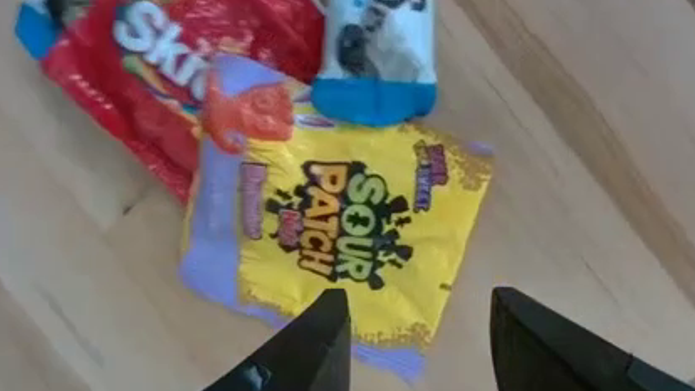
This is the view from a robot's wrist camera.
With respect to the gripper, is the yellow Sour Patch packet at pixel (334, 229) located on the left or on the right? -> left
what's the in-plane offset to the blue bar at pixel (383, 10) from the tool tip's line
Answer in cm. -> left by 1 centimeter, up by 6 centimeters
Determine if the end effector, advanced 2.2 centimeters along its pointing direction, would still be short of the yellow Sour Patch packet at pixel (334, 229). True or false? -> true
how far do I still have to push forward to be even with the blue bar at pixel (383, 10)
Answer in cm. -> 5 centimeters
